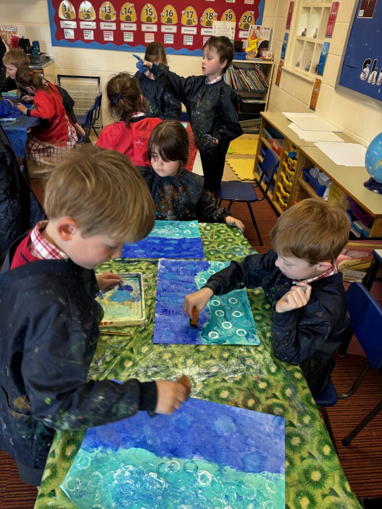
**Please tell me whether the boy leaning over table at 296,287 or the child in black smock standing at 207,105 is farther from the camera.**
the child in black smock standing

**which of the spot at pixel 69,368 and the spot at pixel 290,363 does the camera see from farther away**
the spot at pixel 290,363

**What distance is there between the paint tray at 124,302 and the child in black smock standing at 207,105, in feet?**
6.9ft

**Does the paint tray at 124,302 appear deeper in the image than the spot at pixel 109,176?**
yes

**camera to the spot at pixel 288,244 distance pls
Answer in feet.**
4.9ft

